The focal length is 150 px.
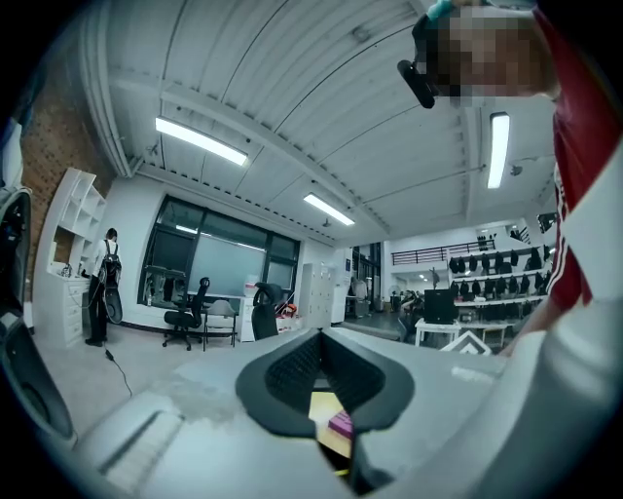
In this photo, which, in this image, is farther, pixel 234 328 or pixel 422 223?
pixel 422 223

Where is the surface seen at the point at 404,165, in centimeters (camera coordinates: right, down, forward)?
(121.5, -121.0, 164.4)

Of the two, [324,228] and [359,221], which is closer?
[359,221]

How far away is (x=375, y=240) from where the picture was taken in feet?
12.296

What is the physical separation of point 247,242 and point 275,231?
0.792m

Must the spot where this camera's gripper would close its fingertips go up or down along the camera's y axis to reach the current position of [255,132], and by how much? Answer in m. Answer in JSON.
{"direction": "up", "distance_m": 1.371}

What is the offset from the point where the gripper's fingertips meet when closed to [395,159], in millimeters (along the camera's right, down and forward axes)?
(1042, -1290, 1476)

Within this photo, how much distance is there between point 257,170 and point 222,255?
1.940 meters

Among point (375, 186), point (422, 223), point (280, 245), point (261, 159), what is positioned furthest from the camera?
point (280, 245)

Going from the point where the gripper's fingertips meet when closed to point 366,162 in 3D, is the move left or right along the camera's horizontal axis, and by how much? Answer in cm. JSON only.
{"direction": "right", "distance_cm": 68.1}

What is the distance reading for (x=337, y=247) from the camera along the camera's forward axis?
181.24 inches

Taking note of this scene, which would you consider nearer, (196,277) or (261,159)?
(261,159)

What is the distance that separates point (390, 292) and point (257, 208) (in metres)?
5.462

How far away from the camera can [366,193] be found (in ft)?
7.775

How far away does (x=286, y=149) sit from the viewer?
1.526 meters

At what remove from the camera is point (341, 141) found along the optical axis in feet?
4.899

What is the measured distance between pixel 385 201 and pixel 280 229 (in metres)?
2.506

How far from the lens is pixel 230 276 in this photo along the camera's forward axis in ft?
9.634

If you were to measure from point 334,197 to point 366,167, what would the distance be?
87.2cm

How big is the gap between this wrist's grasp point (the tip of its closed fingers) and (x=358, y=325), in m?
4.177

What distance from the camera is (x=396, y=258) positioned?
5609 millimetres

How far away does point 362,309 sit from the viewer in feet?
15.882

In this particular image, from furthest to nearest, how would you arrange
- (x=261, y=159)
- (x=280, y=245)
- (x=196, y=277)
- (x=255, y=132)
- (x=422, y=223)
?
(x=280, y=245)
(x=422, y=223)
(x=196, y=277)
(x=261, y=159)
(x=255, y=132)

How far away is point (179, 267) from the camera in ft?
7.342

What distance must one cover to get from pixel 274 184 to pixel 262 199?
61.6 centimetres

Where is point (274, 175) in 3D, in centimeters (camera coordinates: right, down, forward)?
(-65.2, -126.1, 216.8)

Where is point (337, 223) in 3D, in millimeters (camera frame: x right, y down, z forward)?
(551, -754, 3608)
